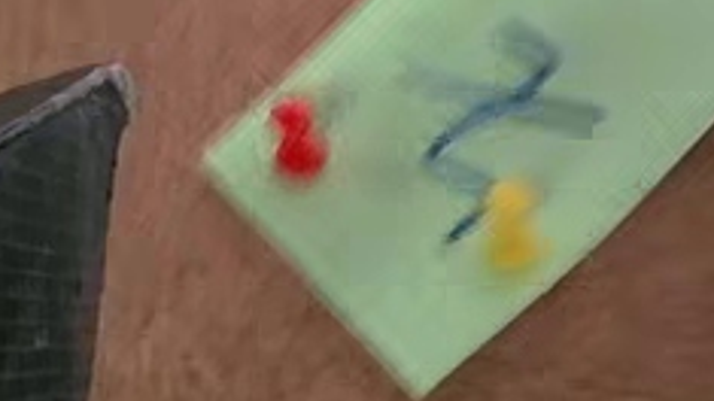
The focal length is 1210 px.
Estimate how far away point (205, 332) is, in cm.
16.3
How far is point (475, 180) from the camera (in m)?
0.167
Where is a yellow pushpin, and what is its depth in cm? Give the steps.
Position in the image: (518, 241)
Edge pixels: (510, 180), (517, 267)
Size in pixels = sqrt((517 - 510)^2 + (267 - 180)^2) = 87 px
Real size: about 1.2 cm
Distance from the camera = focal length * real size / size in pixels = 1210 * 1.2 / 87 = 16.7 cm
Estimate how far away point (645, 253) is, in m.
0.158
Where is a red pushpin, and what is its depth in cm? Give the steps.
Position in the image: (302, 156)
Edge pixels: (296, 97), (302, 179)
Size in pixels = sqrt((302 - 296)^2 + (179 - 97)^2) = 82 px
Real size: about 1.2 cm
Distance from the camera = focal length * real size / size in pixels = 1210 * 1.2 / 82 = 17.7 cm
